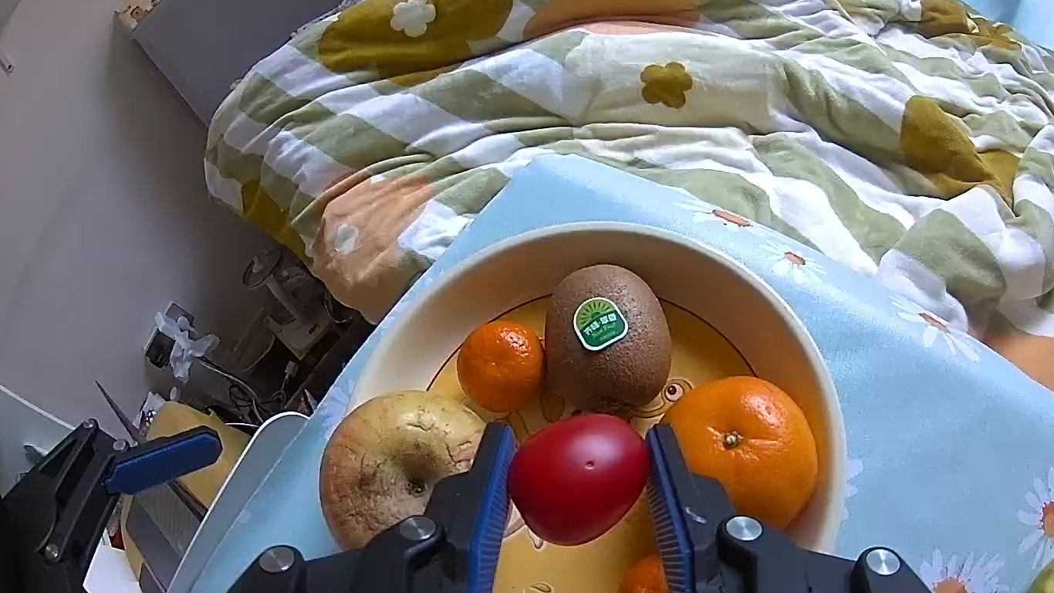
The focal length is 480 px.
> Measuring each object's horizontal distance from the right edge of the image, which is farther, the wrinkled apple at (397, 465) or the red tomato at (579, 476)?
the wrinkled apple
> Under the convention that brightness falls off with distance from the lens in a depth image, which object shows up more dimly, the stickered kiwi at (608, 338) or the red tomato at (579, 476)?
the stickered kiwi
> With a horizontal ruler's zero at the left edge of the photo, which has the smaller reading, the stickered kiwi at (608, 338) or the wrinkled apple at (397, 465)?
the wrinkled apple
